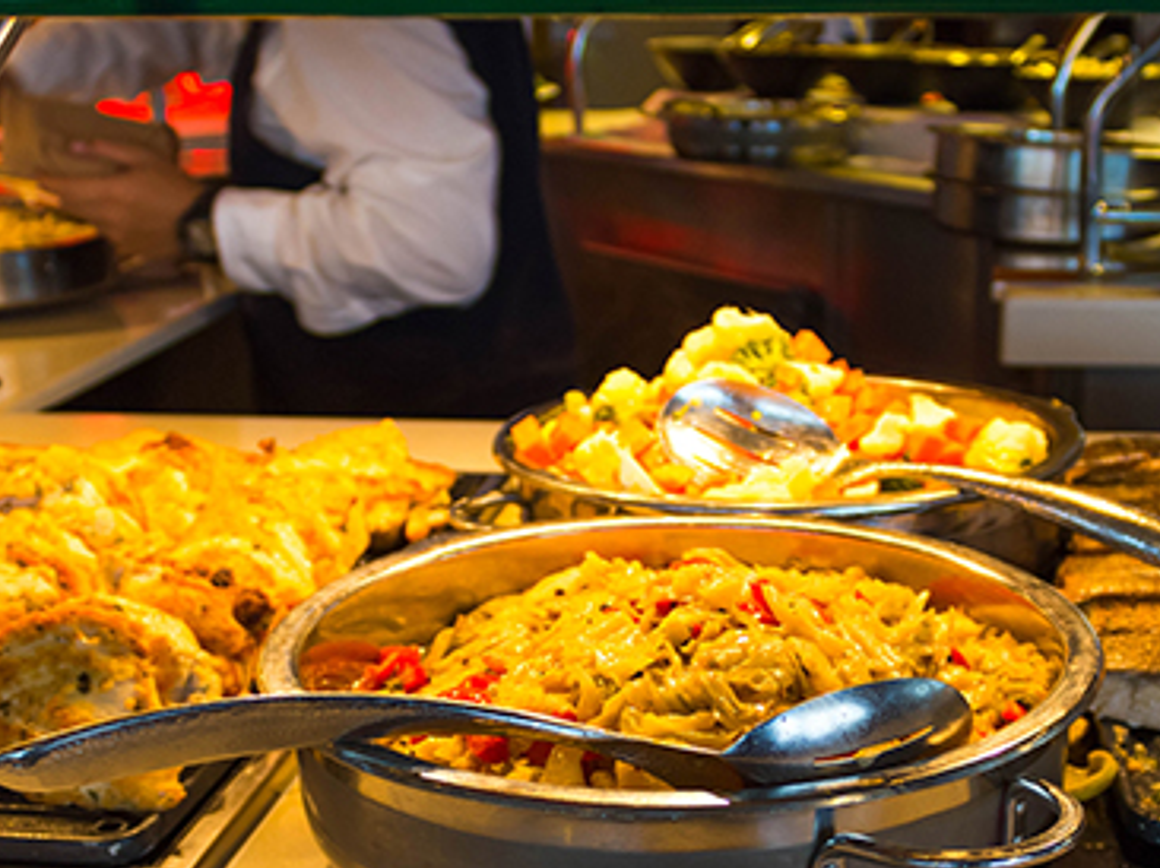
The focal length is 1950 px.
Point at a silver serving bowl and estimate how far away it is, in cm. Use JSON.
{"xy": [683, 841], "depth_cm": 64.1}
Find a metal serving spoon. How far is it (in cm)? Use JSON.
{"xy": [372, 717], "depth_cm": 66.3}
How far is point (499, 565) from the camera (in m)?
0.87
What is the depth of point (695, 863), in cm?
64.4
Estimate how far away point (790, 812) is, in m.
0.64
